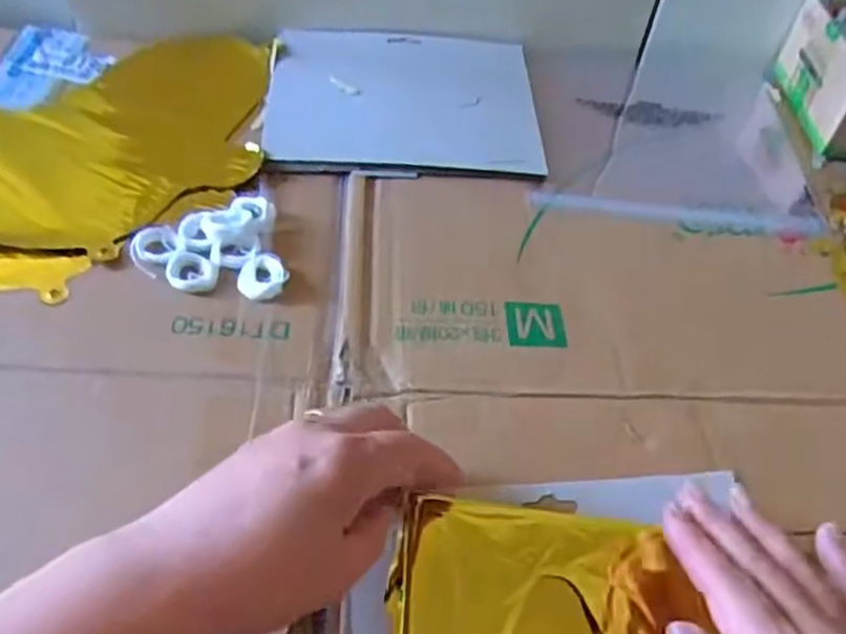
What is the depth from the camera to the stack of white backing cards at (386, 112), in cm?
57.1
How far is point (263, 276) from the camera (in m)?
0.435
